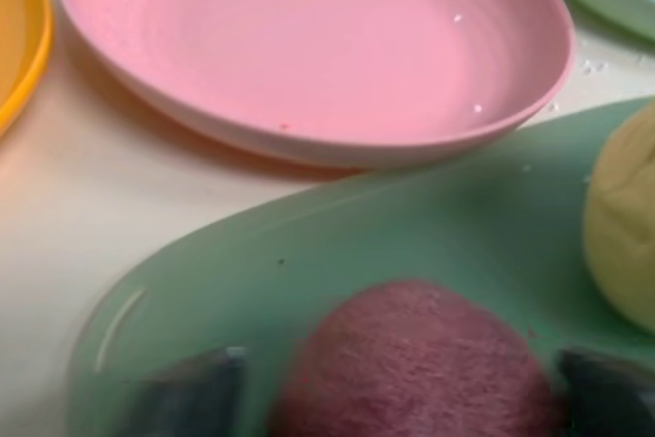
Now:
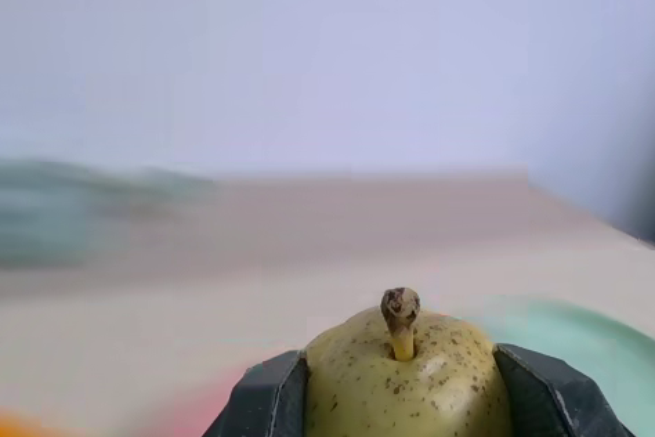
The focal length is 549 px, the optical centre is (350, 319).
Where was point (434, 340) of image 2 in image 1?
moved
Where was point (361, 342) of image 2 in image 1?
moved
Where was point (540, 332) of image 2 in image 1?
out of view
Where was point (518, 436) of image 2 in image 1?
on the gripper
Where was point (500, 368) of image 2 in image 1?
on the gripper
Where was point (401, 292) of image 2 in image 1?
moved
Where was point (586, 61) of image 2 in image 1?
out of view
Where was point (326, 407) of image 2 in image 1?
moved
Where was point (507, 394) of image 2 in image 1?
on the gripper
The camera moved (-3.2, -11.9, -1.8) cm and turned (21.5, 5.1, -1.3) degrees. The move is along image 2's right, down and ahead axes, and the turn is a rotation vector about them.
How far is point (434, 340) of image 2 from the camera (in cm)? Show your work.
Same point in image 1: it moved, so can't triangulate
Estimated depth ~ 9.4 cm
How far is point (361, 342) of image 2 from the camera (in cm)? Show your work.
Same point in image 1: it moved, so can't triangulate
Estimated depth ~ 9.6 cm
